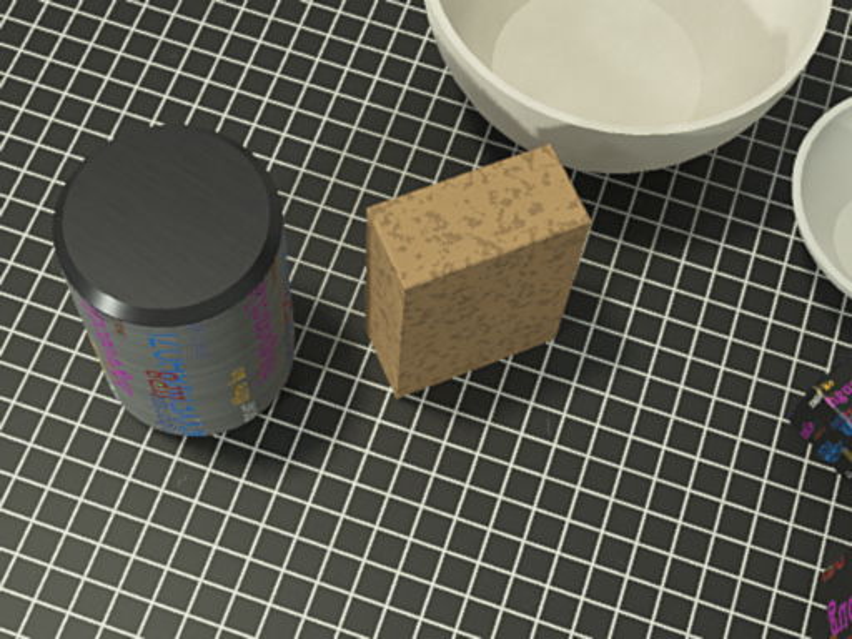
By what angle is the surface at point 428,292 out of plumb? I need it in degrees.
0
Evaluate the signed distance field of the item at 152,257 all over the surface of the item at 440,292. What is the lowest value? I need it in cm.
2.8
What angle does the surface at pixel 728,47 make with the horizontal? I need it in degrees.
57
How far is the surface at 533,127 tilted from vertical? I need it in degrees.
9
